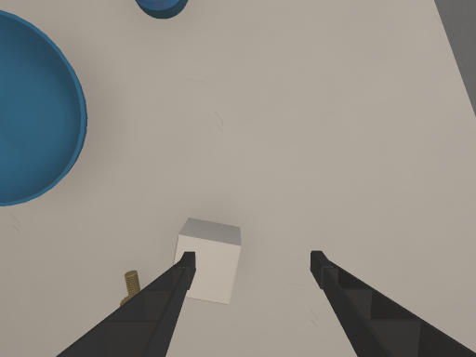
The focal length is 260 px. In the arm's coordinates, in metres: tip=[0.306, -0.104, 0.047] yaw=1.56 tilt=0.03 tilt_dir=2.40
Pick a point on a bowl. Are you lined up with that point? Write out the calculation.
Bowl: pixel (36, 112)
Where the gripper would land: (246, 219)
Gap right in the image ≈ -0.194 m
Gap up in the image ≈ 0.105 m
Image right, in the arm's axes = (cos(yaw), sin(yaw)) = (cos(1.56), sin(1.56)) = (0.011, 1.000)
Image up, in the arm's axes = (-sin(yaw), cos(yaw)) = (-1.000, 0.011)
Move = gap right × image right + gap up × image up = -0.194 × (0.011, 1.000) + 0.105 × (-1.000, 0.011) = (-0.107, -0.193) m
New position = tip + move = (0.306, -0.104) + (-0.107, -0.193) = (0.199, -0.297) m
Distance to move = √((-0.107)² + (-0.193)²) = 0.221 m
Lined up (within 0.02 m)? 0.221 ≥ 0.02, so no
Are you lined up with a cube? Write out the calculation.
Cube: pixel (210, 258)
Where the gripper would land: (246, 219)
Gap right in the image ≈ -0.031 m
Gap up in the image ≈ -0.017 m
Image right, in the arm's axes = (cos(yaw), sin(yaw)) = (cos(1.56), sin(1.56)) = (0.011, 1.000)
Image up, in the arm's axes = (-sin(yaw), cos(yaw)) = (-1.000, 0.011)
Move = gap right × image right + gap up × image up = -0.031 × (0.011, 1.000) + (-0.017) × (-1.000, 0.011) = (0.017, -0.031) m
New position = tip + move = (0.306, -0.104) + (0.017, -0.031) = (0.323, -0.135) m
Distance to move = √(0.017² + (-0.031)²) = 0.035 m
Lined up (within 0.02 m)? 0.035 ≥ 0.02, so no
